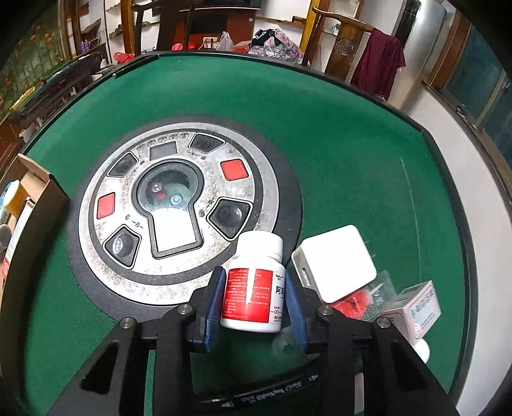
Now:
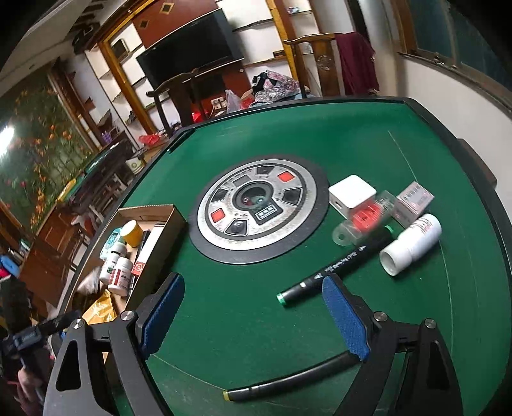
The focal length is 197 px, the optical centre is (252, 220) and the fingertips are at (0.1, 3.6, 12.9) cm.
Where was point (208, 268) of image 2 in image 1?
[72, 296]
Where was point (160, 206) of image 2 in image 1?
[42, 170]
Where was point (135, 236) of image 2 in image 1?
[15, 207]
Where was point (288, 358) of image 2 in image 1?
out of view
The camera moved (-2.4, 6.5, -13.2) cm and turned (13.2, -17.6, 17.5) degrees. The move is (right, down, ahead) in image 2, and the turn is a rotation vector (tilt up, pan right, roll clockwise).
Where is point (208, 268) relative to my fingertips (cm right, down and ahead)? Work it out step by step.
Same point in image 1: (72, 296)
Lens distortion: too large to triangulate
Depth ≈ 24.6 cm
Right of the camera ≈ -5.7 cm
Down from the camera ≈ 6.1 cm
From the fingertips = (right, down, depth) − fingertips = (-5.7, 6.1, 24.6) − (0.1, 3.6, 12.9) = (-5.8, 2.5, 11.7) cm
Between the fingers? no
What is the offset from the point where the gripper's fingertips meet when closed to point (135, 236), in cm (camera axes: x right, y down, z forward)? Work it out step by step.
Same point in image 1: (15, 207)
Lens distortion: too large to triangulate
Depth ≈ 30.1 cm
Right of the camera ≈ -20.5 cm
Down from the camera ≈ 2.8 cm
From the fingertips = (right, down, depth) − fingertips = (-20.5, 2.8, 30.1) − (0.1, 3.6, 12.9) = (-20.6, -0.8, 17.2) cm
Between the fingers? no
